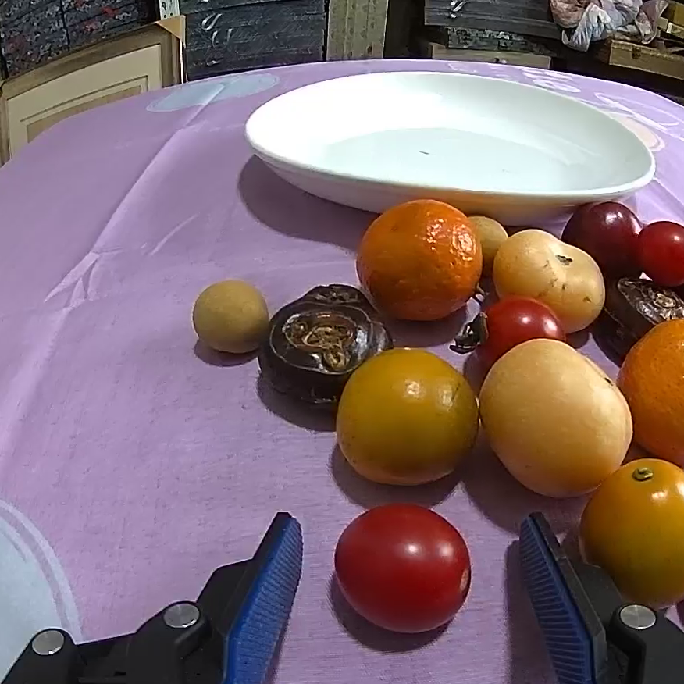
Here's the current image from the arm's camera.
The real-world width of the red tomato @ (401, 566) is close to 3.0 cm.
